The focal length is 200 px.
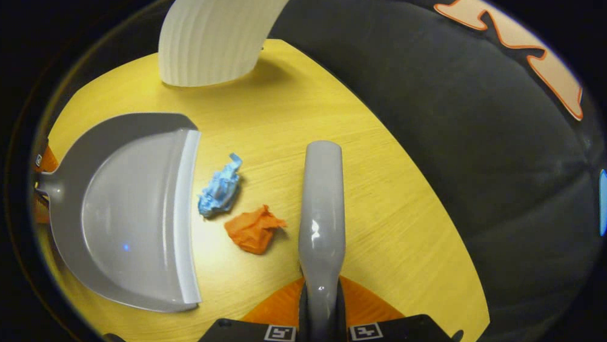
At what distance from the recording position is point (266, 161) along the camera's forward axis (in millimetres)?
213

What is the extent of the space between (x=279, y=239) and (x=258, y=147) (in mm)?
118

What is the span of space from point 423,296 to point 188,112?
0.418 meters

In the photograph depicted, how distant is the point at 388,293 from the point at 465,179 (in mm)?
284

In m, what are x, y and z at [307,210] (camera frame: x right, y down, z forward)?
(0.002, 0.031, 0.130)

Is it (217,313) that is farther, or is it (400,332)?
(217,313)

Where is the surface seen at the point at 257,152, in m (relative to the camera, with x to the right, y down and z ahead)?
(-0.052, -0.024, 0.216)

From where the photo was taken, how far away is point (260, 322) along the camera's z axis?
0.068 m

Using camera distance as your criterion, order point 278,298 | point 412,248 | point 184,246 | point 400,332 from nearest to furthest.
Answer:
point 400,332 < point 278,298 < point 184,246 < point 412,248

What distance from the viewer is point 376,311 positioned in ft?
0.236

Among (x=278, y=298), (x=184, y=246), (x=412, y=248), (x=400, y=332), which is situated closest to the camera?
(x=400, y=332)

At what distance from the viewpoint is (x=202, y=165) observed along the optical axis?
0.626ft

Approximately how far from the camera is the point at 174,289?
0.115 m

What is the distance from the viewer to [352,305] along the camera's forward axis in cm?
8.3

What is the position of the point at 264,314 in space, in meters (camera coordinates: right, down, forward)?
(-0.024, 0.086, 0.077)

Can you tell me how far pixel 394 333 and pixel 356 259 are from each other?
132 mm

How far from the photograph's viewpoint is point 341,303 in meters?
0.085

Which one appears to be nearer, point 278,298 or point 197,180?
point 278,298

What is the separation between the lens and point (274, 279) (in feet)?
0.482

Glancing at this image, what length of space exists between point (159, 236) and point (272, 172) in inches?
5.64

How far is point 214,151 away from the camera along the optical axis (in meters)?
0.203

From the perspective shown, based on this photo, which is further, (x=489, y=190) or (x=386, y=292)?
(x=489, y=190)

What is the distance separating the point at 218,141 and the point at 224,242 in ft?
0.418
